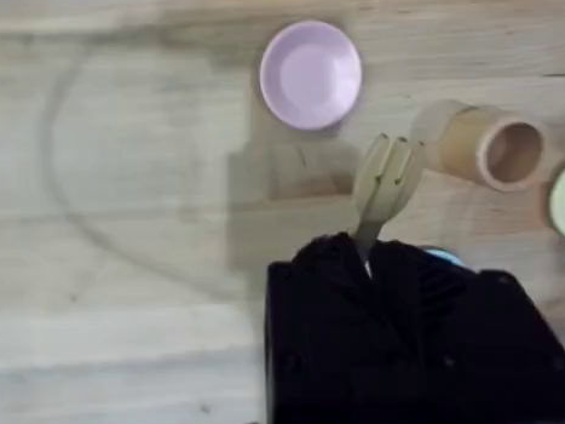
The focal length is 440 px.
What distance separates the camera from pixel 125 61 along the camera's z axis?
1.087 ft

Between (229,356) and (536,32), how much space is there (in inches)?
15.00

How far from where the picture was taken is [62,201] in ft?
1.150

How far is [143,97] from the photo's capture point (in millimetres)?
339

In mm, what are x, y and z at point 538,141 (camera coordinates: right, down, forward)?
(189, -52, 337)

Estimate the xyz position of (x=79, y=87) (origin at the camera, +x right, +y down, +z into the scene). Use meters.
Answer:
(-0.156, -0.095, 0.331)

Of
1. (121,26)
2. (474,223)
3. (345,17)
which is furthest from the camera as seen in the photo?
(474,223)

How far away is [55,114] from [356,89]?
235mm

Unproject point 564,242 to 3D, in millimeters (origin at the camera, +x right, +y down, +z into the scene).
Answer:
(261, 29, 423)

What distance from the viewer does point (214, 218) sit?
0.371 m

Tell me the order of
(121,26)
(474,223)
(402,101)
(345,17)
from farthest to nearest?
(474,223)
(402,101)
(345,17)
(121,26)

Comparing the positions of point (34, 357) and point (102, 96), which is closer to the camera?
point (102, 96)

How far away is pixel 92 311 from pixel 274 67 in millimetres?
258

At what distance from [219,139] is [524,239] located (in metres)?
0.291

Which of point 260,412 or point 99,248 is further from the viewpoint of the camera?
point 260,412

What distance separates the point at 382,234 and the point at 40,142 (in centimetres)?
29.4

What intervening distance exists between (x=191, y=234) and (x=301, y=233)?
95 millimetres

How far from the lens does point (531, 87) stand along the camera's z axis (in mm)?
381

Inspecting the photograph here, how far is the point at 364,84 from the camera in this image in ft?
1.184

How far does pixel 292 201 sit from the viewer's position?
37.7 cm

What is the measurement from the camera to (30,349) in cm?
37.9

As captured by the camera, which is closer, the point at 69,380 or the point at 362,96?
the point at 362,96

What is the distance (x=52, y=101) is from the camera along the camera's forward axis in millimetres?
331
